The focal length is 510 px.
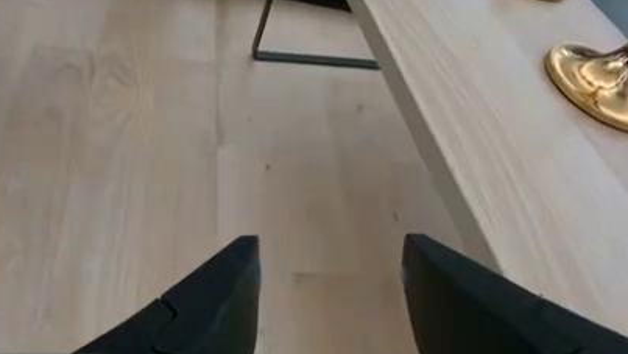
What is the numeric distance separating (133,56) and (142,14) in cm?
5.8

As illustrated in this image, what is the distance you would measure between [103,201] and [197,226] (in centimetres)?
6.0

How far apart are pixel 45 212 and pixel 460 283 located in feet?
0.91

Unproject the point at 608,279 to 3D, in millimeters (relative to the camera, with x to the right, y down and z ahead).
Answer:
(108, 38, 192)

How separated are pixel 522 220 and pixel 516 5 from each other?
0.589 ft

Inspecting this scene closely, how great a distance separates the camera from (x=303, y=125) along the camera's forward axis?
1.332 feet

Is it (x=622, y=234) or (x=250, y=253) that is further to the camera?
(x=622, y=234)

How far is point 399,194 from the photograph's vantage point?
394 millimetres

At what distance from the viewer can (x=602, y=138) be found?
0.829ft

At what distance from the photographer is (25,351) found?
9.52 inches

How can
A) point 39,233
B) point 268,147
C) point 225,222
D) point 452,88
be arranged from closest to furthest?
point 452,88 → point 39,233 → point 225,222 → point 268,147

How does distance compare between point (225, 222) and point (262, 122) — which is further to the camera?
point (262, 122)

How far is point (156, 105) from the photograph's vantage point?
0.37 metres

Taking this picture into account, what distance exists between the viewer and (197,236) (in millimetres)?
313

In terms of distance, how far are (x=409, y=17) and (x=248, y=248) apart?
205 millimetres

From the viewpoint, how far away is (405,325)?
0.33 m

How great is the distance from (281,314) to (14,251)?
15.5 cm

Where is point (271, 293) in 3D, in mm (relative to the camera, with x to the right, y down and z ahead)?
(-26, 71, 307)

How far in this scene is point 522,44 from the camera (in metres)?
0.29

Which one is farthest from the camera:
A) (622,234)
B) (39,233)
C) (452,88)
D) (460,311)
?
(39,233)

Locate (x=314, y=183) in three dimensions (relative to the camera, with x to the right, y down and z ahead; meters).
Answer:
(-0.001, 0.004, 0.372)

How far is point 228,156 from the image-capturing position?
0.36 meters

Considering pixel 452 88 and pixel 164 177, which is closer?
pixel 452 88
